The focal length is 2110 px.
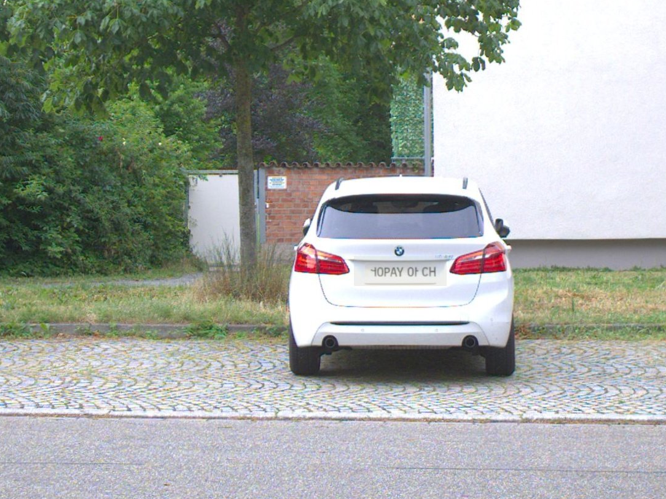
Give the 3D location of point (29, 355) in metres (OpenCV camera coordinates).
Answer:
(-2.65, 0.92, 18.29)

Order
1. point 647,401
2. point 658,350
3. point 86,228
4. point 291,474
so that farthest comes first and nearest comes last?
1. point 86,228
2. point 658,350
3. point 647,401
4. point 291,474

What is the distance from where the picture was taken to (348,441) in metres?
12.3

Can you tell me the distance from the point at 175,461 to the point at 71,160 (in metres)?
19.3

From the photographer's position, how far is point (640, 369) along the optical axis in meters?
17.1

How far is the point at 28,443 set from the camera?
1179 cm

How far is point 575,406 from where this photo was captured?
586 inches

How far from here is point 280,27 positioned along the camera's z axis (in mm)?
22031

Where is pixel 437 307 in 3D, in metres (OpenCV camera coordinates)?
(0.80, 0.44, 16.10)

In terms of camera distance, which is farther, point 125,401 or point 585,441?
point 125,401

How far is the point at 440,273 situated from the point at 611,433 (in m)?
3.28

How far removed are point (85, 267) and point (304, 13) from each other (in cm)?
780

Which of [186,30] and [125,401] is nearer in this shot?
[125,401]

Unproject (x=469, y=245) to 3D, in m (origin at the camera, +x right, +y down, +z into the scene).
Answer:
(1.04, -0.03, 16.13)

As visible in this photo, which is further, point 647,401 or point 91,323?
point 91,323

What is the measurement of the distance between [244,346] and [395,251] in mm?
3189

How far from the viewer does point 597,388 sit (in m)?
16.0

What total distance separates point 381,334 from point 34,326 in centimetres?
520

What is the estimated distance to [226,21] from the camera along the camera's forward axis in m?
22.1

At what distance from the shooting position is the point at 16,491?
9.75m

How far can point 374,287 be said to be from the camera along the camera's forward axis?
1617 centimetres

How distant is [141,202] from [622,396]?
1550 cm

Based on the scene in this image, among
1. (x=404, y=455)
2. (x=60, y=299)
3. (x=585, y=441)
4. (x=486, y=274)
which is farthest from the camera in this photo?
(x=60, y=299)
